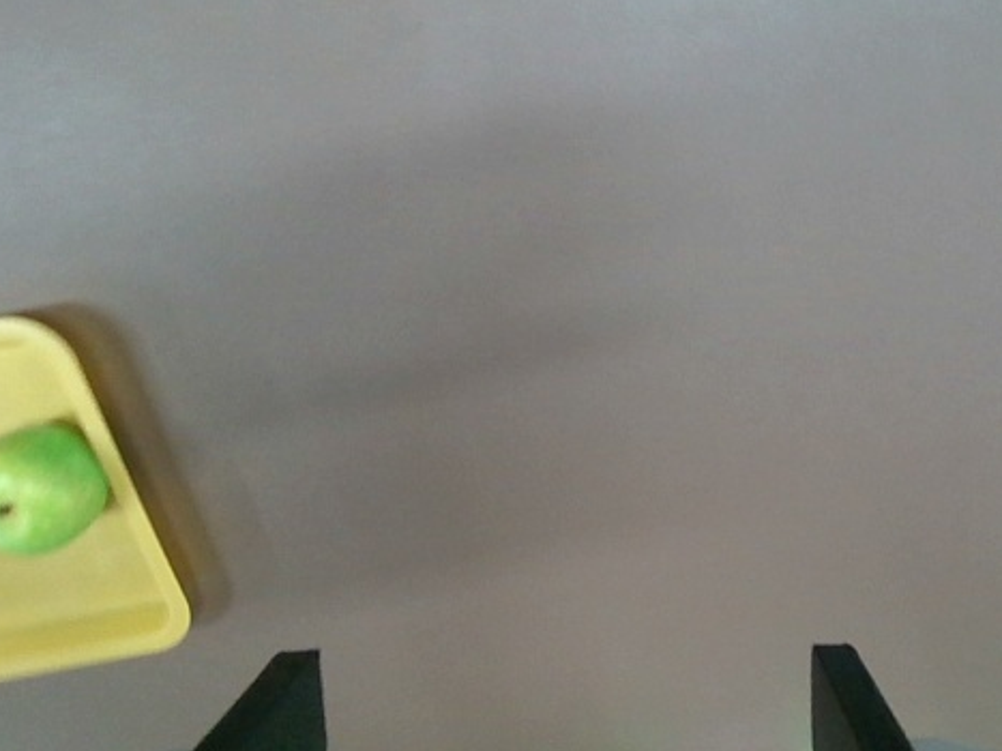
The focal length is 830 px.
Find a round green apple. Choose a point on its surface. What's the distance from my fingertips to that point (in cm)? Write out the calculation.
Where the fingertips would meet: at (568, 662), depth ≈ 16.4 cm
Round green apple: at (33, 486), depth ≈ 51.5 cm
Forward = object depth - fingertip depth = 51.5 - 16.4 = 35.1 cm
Right of the fingertips ≈ -35.8 cm
Down from the fingertips ≈ 1.9 cm
Distance = √(forward² + right² + down²) = √(35.1² + (-35.8)² + 1.9²) = 50.2 cm
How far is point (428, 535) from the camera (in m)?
0.614
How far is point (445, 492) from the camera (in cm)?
60.2
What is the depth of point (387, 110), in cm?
50.6
